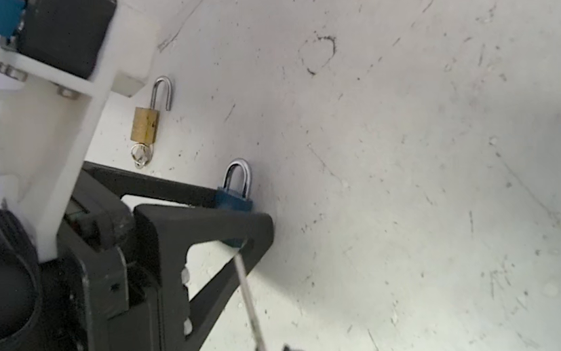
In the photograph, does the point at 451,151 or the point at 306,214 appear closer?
the point at 451,151

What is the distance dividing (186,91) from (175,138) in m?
0.031

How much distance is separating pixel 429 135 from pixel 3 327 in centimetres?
16.0

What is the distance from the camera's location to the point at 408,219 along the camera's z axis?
0.179 m

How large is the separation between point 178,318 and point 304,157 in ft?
0.291

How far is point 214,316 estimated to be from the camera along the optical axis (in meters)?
0.204

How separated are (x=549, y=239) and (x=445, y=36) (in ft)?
0.247

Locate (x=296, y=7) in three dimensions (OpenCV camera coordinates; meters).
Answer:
(0.009, -0.084, 0.233)

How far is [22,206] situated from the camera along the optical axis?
0.532 feet

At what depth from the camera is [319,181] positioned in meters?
0.214

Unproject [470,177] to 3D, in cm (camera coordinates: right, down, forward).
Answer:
(6.6, 0.0, 16.2)

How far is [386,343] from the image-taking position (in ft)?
0.604

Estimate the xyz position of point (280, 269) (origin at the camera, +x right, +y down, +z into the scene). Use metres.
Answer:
(0.000, 0.041, 0.229)

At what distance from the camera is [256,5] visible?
25.8cm

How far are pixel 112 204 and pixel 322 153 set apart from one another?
9.4 cm

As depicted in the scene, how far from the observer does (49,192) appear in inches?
6.07

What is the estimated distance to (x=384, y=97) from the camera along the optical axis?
0.624ft

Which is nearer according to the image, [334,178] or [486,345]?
[486,345]

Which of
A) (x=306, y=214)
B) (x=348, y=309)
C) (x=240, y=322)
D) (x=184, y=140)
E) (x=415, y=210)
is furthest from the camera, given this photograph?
(x=184, y=140)

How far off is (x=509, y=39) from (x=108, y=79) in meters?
0.141

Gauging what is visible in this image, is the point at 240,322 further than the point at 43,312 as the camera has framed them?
Yes

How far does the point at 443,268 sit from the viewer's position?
0.552ft

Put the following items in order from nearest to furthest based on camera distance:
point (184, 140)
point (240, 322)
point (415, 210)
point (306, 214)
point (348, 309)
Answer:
1. point (415, 210)
2. point (348, 309)
3. point (306, 214)
4. point (240, 322)
5. point (184, 140)
